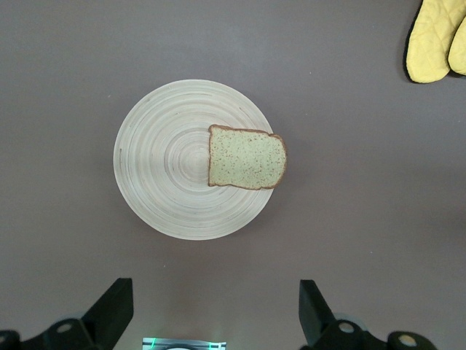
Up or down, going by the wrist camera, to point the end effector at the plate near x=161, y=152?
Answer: Up.
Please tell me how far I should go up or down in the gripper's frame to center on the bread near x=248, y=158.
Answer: Up: 6.7 centimetres.
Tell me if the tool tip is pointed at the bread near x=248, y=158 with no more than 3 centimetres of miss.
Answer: No.
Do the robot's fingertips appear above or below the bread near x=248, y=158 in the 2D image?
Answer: Below.
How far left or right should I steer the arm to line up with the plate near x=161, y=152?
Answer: Left: 13.1 centimetres.
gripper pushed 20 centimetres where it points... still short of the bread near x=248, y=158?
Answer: Yes.
